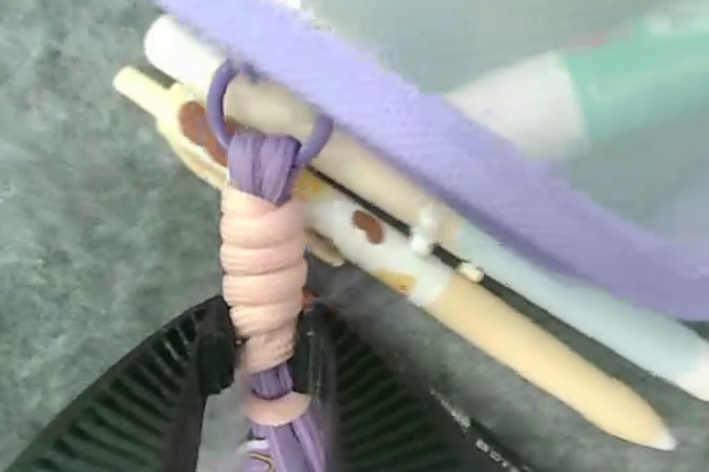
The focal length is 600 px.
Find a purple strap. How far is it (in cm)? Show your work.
Position in the image: (527, 208)
Opposite edges: (379, 155), (418, 91)
Apparent size = sqrt((418 - 379)^2 + (155 - 91)^2) = 75 px
True size: about 1.1 cm
Distance = focal length * true size / apparent size = 600 * 1.1 / 75 = 8.8 cm
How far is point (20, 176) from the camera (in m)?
0.132
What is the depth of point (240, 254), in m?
0.113
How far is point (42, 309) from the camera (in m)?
0.141
